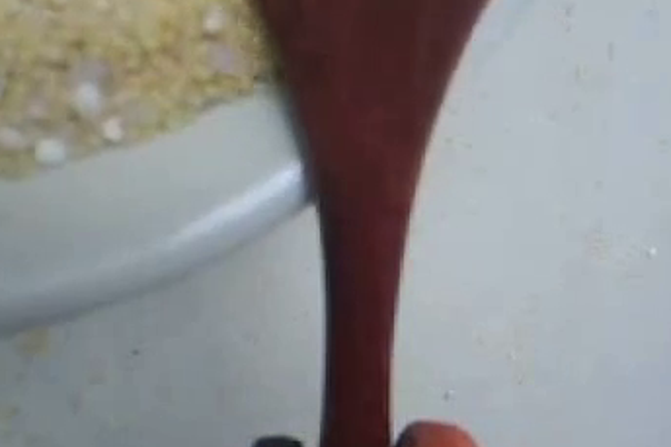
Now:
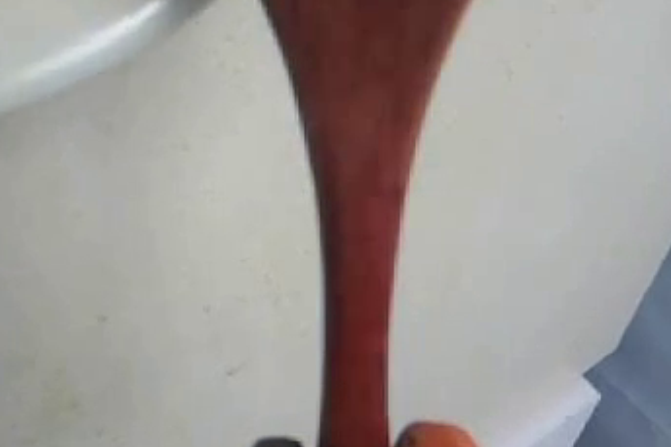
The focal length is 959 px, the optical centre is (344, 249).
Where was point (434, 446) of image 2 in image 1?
on the gripper
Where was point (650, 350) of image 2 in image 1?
out of view
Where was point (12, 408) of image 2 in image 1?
out of view
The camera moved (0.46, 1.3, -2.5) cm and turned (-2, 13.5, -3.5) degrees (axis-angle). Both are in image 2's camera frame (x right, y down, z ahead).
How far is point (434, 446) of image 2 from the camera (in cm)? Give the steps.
Match in image 1: it moves with the camera, so can't triangulate
Depth ≈ 11.2 cm
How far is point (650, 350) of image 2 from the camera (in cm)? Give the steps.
Match in image 1: out of view, so can't triangulate
Depth ≈ 80.1 cm
